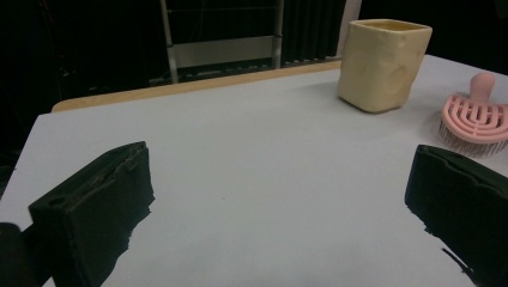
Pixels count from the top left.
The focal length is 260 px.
How wide is the cup from the gripper's point of view in cm? Digits only.
Answer: 9.7
Out of the brush handle and the cup, which is closer in?
Answer: cup
How far into the scene is the pink vented hairbrush, counting from the camera in cm? Digits only.
Answer: 28.5
